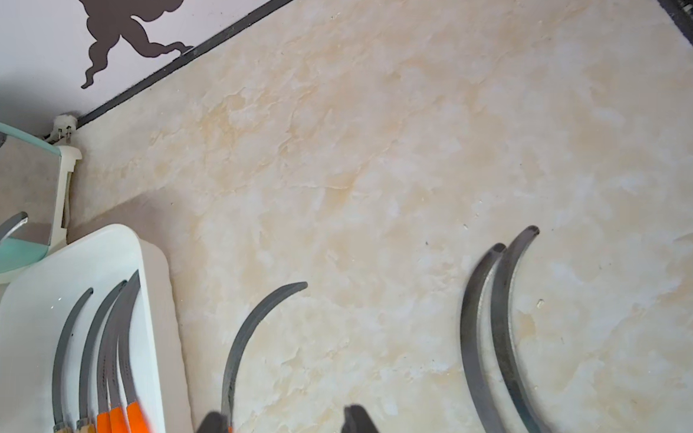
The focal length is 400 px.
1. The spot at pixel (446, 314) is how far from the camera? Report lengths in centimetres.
39.4
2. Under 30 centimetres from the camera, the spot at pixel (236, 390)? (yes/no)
No
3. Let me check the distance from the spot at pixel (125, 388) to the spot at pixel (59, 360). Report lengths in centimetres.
12.4
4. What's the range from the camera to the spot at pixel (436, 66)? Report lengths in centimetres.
46.4
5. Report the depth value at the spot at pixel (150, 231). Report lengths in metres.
0.519
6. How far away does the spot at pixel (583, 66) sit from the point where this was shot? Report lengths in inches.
16.6
